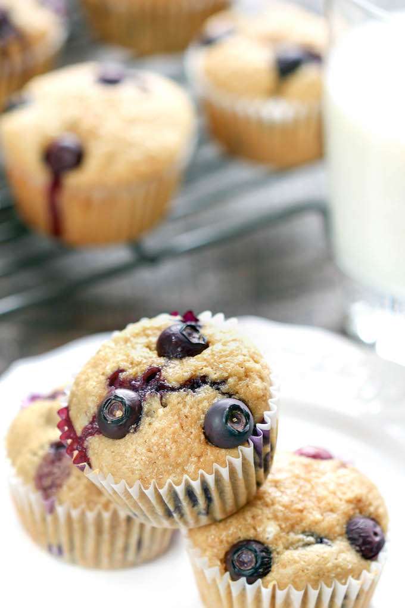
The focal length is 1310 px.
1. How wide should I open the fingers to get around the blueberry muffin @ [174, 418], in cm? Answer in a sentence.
To grasp the blueberry muffin @ [174, 418], the gripper must open about 6.8 cm.
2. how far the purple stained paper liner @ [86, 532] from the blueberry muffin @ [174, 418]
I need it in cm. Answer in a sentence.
The 3D distance between the purple stained paper liner @ [86, 532] and the blueberry muffin @ [174, 418] comes to 7.1 cm.
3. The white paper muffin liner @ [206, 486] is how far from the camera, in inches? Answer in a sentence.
The white paper muffin liner @ [206, 486] lies at roughly 16.1 in from the camera.
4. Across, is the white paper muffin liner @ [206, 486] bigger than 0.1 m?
no
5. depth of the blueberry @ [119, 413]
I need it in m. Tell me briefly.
From the lens, the blueberry @ [119, 413] is about 0.405 m away.
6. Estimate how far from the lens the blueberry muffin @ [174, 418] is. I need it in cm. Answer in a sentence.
The blueberry muffin @ [174, 418] has a depth from the camera of 40.8 cm.
